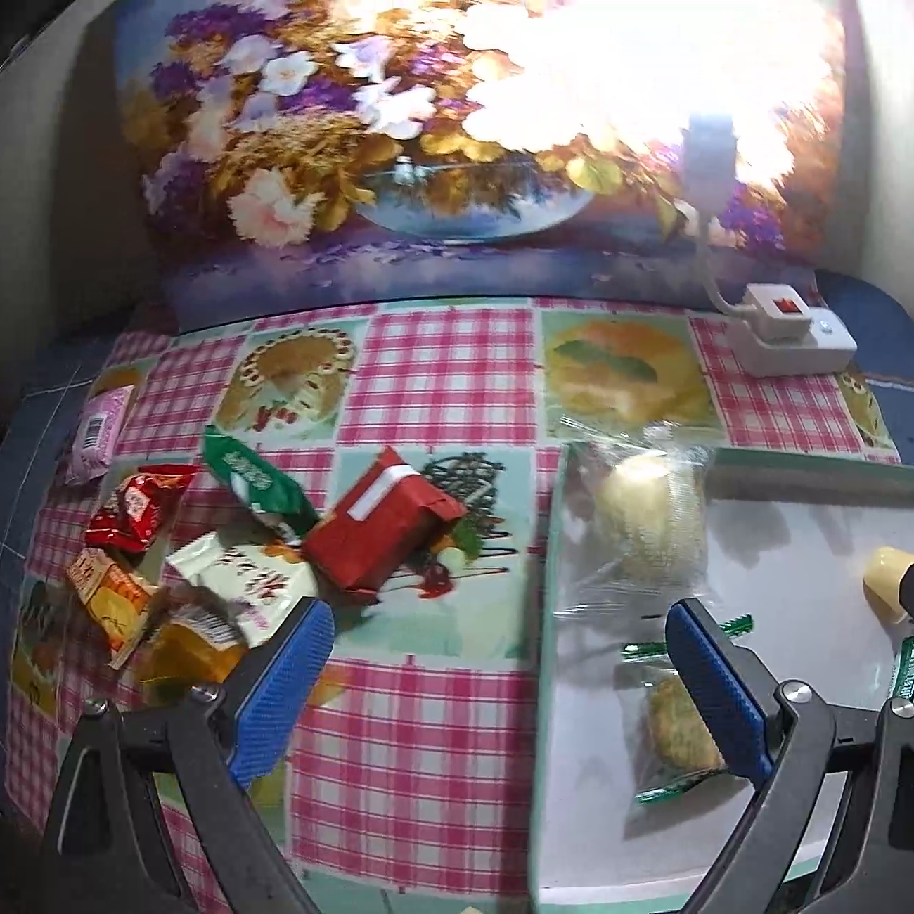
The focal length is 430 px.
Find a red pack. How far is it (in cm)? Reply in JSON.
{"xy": [387, 535], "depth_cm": 20.4}
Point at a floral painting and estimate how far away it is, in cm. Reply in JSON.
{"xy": [429, 141], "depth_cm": 22.5}
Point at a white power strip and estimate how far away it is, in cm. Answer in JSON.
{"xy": [791, 331], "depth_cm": 23.7}
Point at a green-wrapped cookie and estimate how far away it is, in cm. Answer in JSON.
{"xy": [682, 725], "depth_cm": 15.5}
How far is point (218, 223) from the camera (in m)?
0.260
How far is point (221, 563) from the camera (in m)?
0.191
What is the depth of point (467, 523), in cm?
23.2
